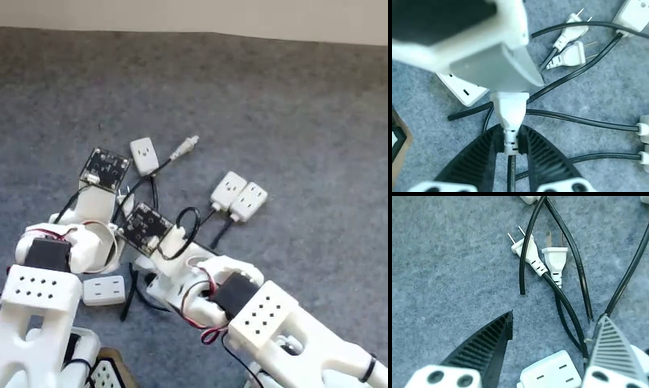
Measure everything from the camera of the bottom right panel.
The image puts the surface at (413,321) at a depth of 20 centimeters.
The distance of the white outlet block at pixel (550,374) from the surface at (591,248) is about 12 centimeters.
The white outlet block at pixel (550,374) appears at a camera distance of 16 centimeters.
A string stretched from the surface at (636,240) to the surface at (465,320) would measure 18 centimeters.
As for the surface at (455,319) and the surface at (636,240), the farther away is the surface at (455,319).
In this image, the depth of the surface at (647,227) is roughly 16 centimeters.
The camera depth at the surface at (591,248) is 17 centimeters.
